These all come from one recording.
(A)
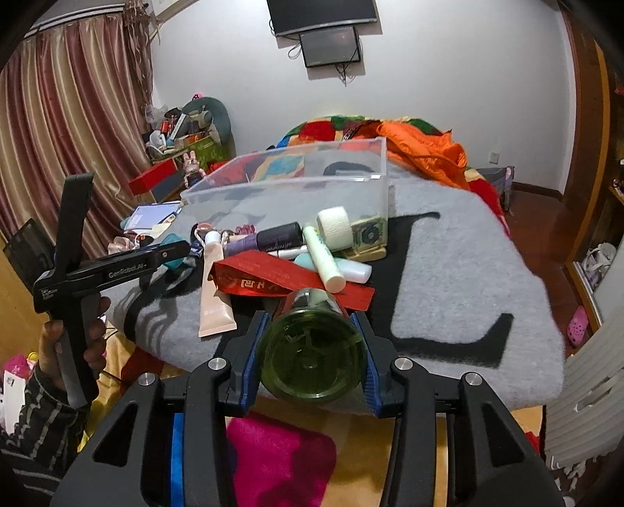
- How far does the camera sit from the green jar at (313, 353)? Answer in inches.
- 3.6 inches.
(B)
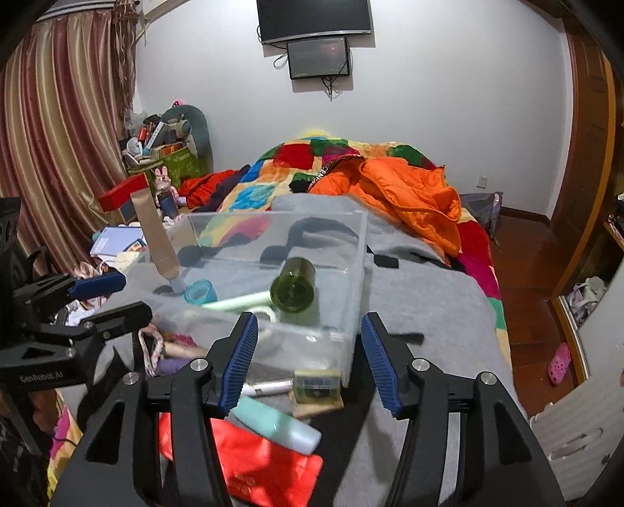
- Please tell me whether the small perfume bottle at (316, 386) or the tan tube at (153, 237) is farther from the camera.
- The tan tube.
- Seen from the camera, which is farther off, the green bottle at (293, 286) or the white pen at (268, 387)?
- The green bottle.
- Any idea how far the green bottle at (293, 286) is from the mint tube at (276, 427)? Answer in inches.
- 4.8 inches.
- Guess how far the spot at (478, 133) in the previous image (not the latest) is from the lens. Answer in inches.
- 51.5 inches.
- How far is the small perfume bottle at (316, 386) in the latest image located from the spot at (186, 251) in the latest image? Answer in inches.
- 10.7 inches.
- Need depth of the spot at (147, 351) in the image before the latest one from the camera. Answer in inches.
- 7.6 inches.
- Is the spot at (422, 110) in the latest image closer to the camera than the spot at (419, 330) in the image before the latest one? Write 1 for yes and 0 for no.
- 0
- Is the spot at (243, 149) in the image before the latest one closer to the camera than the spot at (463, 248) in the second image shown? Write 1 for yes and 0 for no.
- 0
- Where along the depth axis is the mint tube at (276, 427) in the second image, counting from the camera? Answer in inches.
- 5.6 inches.
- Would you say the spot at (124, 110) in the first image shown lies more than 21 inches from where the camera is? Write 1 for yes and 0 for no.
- 1
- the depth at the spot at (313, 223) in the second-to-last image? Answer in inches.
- 10.2 inches.
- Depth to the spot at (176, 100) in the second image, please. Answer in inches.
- 59.0 inches.
